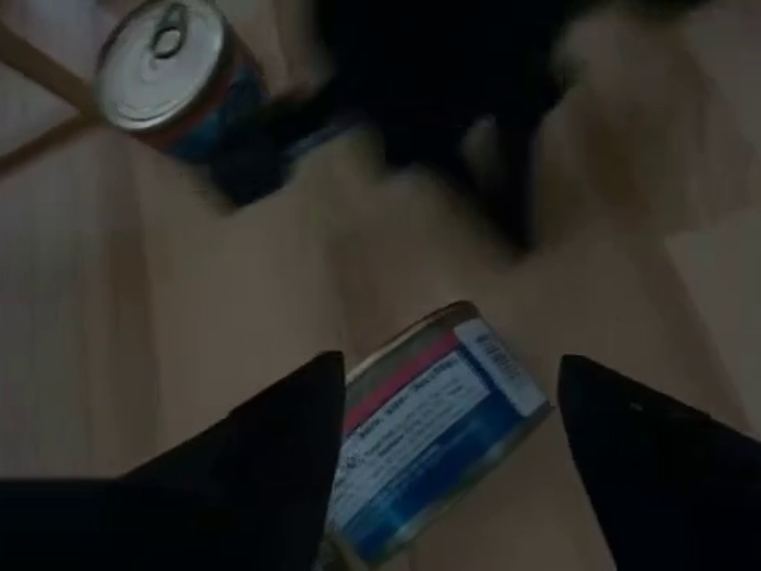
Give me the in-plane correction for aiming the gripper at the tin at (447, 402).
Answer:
Left by 0.001m, down by 0.022m.
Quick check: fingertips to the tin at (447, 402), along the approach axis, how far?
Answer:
About 0.026m.
